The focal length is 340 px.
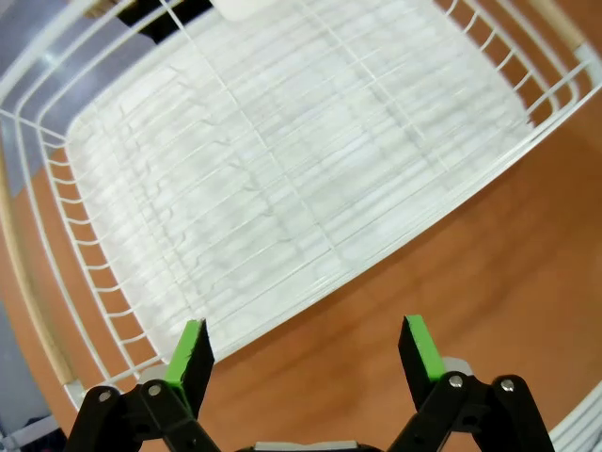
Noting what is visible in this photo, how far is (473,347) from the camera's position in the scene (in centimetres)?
27.7

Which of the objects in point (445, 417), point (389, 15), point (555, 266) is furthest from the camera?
point (389, 15)

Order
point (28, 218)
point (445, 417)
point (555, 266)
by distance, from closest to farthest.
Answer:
point (445, 417) → point (555, 266) → point (28, 218)

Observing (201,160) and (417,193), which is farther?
(201,160)

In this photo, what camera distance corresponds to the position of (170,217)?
0.322 metres

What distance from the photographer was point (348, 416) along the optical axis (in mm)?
283

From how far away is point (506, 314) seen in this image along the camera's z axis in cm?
27.6

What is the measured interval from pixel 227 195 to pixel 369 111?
15.8 centimetres

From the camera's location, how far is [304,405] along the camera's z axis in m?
0.289

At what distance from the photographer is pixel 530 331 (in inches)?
10.64

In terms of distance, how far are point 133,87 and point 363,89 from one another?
0.870ft

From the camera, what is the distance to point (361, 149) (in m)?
0.306

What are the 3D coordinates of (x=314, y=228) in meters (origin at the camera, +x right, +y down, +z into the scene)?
(0.012, -0.002, 0.304)

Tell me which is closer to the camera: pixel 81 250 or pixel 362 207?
pixel 362 207

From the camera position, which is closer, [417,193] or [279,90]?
[417,193]

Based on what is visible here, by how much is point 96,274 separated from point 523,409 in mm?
383

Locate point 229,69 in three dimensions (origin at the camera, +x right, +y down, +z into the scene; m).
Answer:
(-0.077, -0.173, 0.333)

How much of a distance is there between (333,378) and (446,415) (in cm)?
21.3

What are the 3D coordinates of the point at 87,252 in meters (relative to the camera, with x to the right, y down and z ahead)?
(-0.239, 0.024, 0.330)

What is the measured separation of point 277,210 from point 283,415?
7.63 inches

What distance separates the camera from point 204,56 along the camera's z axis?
1.111ft

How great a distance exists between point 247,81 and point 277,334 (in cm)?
25.3

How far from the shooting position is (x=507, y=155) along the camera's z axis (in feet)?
0.933
